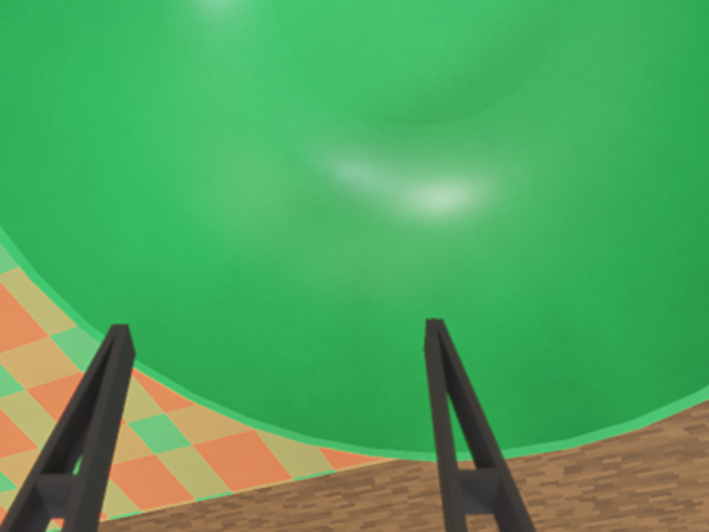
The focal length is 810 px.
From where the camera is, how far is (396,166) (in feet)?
0.720

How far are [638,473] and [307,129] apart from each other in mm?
1152

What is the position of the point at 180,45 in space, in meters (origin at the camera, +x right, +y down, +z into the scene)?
(-0.043, -0.055, 0.198)

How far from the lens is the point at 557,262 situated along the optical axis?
20.4 cm

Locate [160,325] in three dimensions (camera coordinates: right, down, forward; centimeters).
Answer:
(-4.7, 1.4, 19.3)

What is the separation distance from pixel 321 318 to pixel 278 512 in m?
1.286

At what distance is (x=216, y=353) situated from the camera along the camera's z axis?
0.198 m

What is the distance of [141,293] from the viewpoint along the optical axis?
193 mm

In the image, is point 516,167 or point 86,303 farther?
point 516,167

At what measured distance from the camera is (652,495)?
125.0cm

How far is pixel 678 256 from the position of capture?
183 millimetres

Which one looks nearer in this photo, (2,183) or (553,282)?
(2,183)

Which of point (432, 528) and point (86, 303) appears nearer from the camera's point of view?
point (86, 303)

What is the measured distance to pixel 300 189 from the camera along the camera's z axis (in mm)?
218

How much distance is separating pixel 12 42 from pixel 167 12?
0.040 m

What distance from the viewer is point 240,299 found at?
0.681ft

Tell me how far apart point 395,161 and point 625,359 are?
7.8 centimetres
